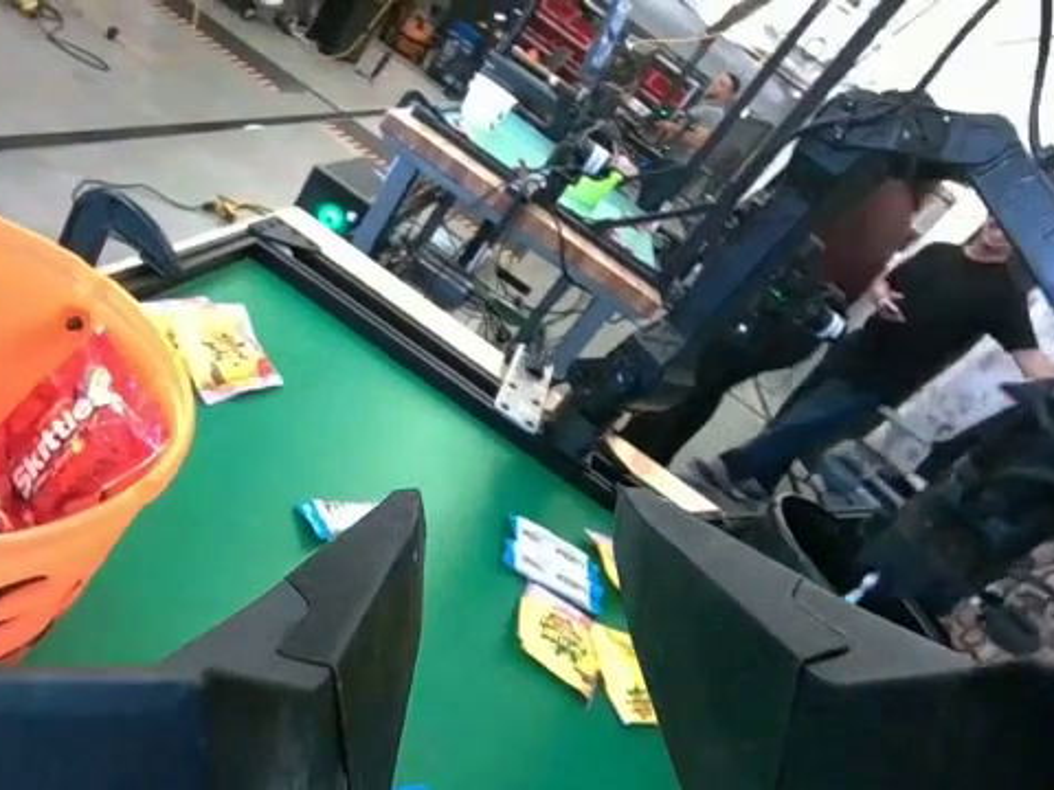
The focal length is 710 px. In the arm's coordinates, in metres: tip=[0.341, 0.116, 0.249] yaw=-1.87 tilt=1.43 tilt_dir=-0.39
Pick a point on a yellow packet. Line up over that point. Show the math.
Yellow packet: pixel (554, 624)
Spot straight below the gripper: below the image
Offset right in the image ≈ 0.211 m
Offset up in the image ≈ 0.281 m
Image right, in the arm's axes = (cos(yaw), sin(yaw)) = (cos(-1.87), sin(-1.87)) = (-0.295, -0.956)
Image up, in the arm's axes = (-sin(yaw), cos(yaw)) = (0.956, -0.295)
Move = offset right × image right + offset up × image up = 0.211 × (-0.295, -0.956) + 0.281 × (0.956, -0.295) = (0.206, -0.285) m
Target = tip + move = (0.341, 0.116) + (0.206, -0.285) = (0.547, -0.169) m
Distance to move = √(0.206² + (-0.285)²) = 0.352 m
Lined up to begin with (within 0.02 m)? 0.352 ≥ 0.02, so no
